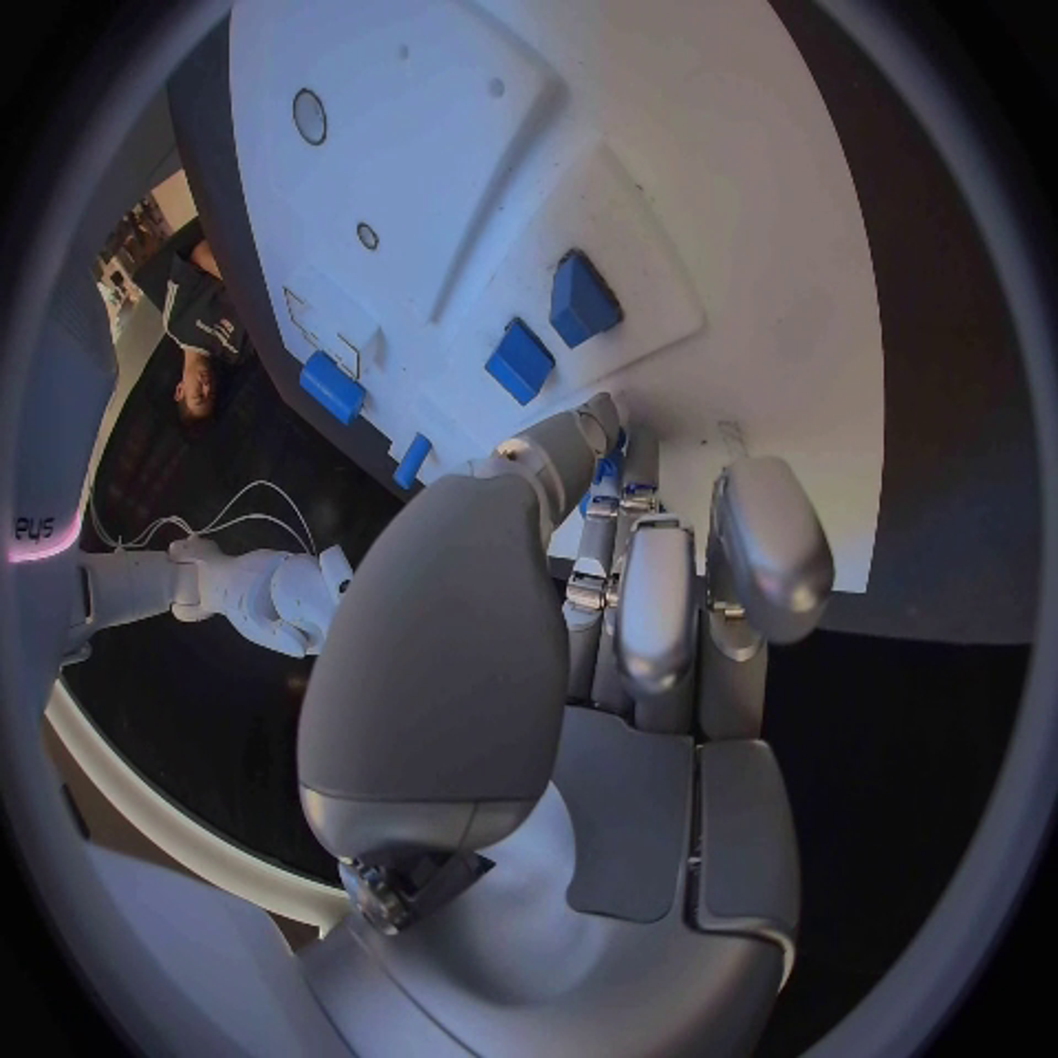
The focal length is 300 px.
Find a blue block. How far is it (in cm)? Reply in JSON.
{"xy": [583, 303], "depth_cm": 7.4}
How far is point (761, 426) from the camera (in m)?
0.093
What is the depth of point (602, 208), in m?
0.061
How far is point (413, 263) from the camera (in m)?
0.102
